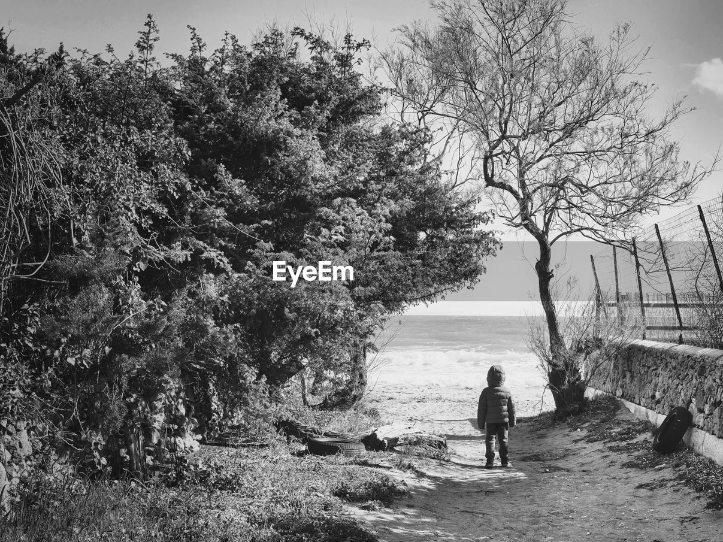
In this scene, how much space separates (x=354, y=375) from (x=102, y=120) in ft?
24.5

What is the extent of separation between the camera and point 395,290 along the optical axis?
49.4ft

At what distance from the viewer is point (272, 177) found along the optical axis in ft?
35.1

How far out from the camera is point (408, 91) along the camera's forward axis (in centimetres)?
1762

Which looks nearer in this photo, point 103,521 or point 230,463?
point 103,521

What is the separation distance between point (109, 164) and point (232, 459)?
161 inches

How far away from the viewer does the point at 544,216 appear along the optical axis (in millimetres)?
15185

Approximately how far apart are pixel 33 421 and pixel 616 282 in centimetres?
1309

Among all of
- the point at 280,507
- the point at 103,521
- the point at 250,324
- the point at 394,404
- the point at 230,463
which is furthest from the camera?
the point at 394,404

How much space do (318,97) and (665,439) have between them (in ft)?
32.3

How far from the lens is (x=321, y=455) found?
8.93 meters

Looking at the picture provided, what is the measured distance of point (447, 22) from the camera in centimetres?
1549

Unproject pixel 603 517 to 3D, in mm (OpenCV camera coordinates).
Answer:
(2894, 2951, 6872)

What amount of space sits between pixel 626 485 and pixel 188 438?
6.08 metres

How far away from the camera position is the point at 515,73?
14.7 meters

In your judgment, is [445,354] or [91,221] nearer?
[91,221]

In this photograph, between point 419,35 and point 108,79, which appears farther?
point 419,35

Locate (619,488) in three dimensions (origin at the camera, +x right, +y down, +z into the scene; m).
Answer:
(3.61, 3.05, 8.04)

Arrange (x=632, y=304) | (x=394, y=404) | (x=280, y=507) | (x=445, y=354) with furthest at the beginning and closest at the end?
(x=445, y=354) → (x=394, y=404) → (x=632, y=304) → (x=280, y=507)

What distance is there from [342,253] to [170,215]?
312 cm

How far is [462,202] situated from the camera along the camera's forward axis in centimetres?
1636

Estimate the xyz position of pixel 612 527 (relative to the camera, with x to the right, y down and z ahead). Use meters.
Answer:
(2.82, 2.89, 6.47)

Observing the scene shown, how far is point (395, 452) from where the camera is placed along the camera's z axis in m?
9.79
